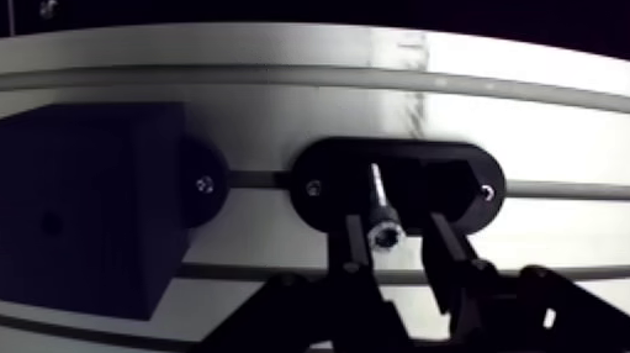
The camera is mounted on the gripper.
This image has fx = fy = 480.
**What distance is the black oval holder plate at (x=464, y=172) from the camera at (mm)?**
214 millimeters

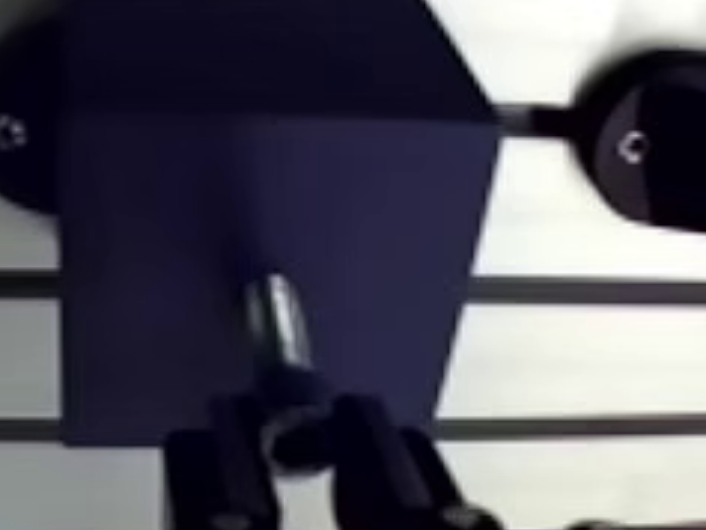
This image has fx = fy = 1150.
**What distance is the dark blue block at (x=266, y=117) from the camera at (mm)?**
183 millimeters

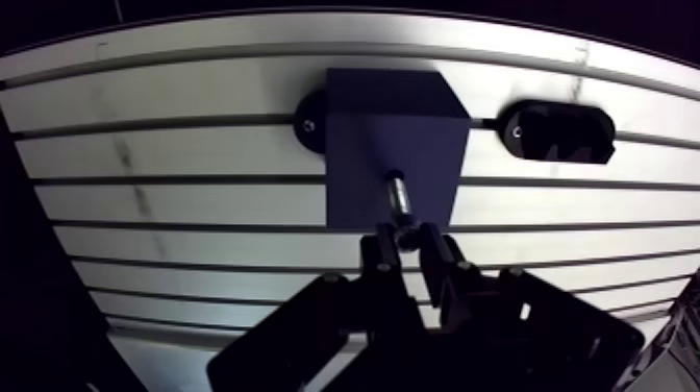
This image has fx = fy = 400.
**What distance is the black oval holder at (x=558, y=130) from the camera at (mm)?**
244 millimeters

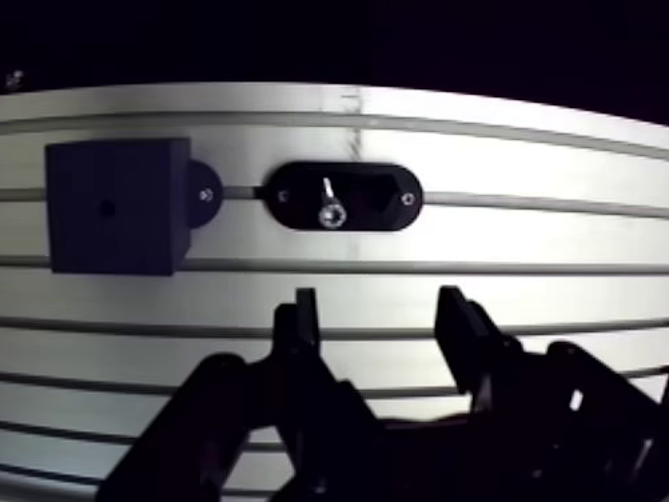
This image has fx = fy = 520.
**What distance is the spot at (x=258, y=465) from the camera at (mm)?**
388 millimeters

